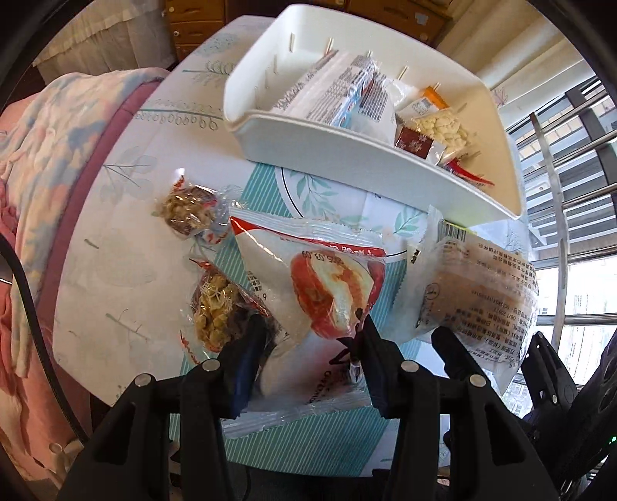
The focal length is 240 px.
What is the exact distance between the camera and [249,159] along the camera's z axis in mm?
216

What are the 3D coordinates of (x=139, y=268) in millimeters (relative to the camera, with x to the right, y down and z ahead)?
(-166, 6, 192)

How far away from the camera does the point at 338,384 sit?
0.294ft

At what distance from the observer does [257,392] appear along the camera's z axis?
8.1cm

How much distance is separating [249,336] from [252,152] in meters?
0.174

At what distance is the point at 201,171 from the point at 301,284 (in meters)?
0.201

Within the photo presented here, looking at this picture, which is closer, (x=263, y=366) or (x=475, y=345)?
(x=263, y=366)

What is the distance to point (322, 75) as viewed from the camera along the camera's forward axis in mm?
175

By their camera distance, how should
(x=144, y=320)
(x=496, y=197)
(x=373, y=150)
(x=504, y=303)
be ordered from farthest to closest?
(x=496, y=197) → (x=144, y=320) → (x=373, y=150) → (x=504, y=303)

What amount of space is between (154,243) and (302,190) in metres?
0.158

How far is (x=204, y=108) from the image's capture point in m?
0.224

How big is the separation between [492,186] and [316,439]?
0.358 meters

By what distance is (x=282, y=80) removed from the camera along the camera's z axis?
0.241m

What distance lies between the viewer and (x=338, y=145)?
0.164 metres

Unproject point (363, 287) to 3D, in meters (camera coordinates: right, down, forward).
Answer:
(0.022, 0.010, 0.092)

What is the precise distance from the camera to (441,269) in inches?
5.16

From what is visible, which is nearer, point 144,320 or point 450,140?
point 144,320

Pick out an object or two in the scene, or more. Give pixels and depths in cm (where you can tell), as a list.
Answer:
- pink blanket (46, 154)
- white bin (347, 154): 17.4 cm
